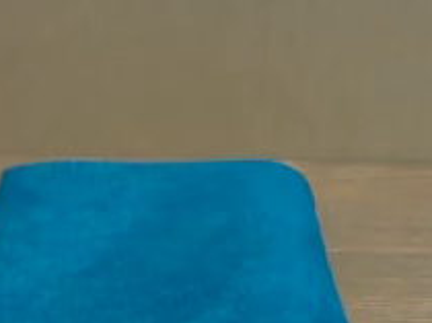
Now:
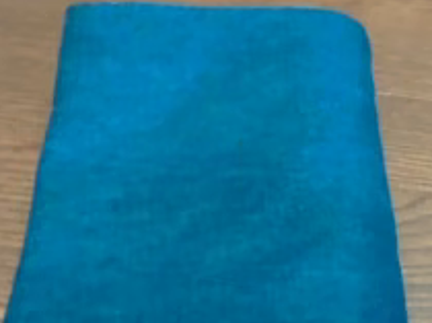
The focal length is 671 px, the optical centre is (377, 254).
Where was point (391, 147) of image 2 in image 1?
[344, 293]
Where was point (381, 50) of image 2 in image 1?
[327, 215]
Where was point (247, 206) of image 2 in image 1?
[183, 317]
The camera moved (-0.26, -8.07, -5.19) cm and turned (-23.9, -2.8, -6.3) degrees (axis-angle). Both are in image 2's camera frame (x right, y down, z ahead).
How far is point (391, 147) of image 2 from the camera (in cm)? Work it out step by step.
Match in image 1: (344, 293)
Lens distortion: small
With the camera's turn undone = (344, 293) rotated by (23.9, 2.8, 6.3) degrees = (388, 0)
Parallax in y = 0 − 147 = -147 px
Pixels from centre = 0 − 254 = -254 px
Depth = (focal length × move down − pixels from centre × move ahead) ÷ parallax = (671 × (-8.07) − (-254) × (-5.19)) ÷ (-147) = (-5414.97 − 1318.26) ÷ (-147) = -6733.23 ÷ (-147) = 45.8 cm
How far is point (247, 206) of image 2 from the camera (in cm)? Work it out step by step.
Match in image 1: (183, 317)
Lens distortion: small
With the camera's turn undone = (183, 317) rotated by (23.9, 2.8, 6.3) degrees = (219, 9)
Parallax in y = 9 − 206 = -197 px
Pixels from centre = 9 − 254 = -245 px
Depth = (focal length × move down − pixels from centre × move ahead) ÷ parallax = (671 × (-8.07) − (-245) × (-5.19)) ÷ (-197) = (-5414.97 − 1271.55) ÷ (-197) = -6686.52 ÷ (-197) = 33.9 cm
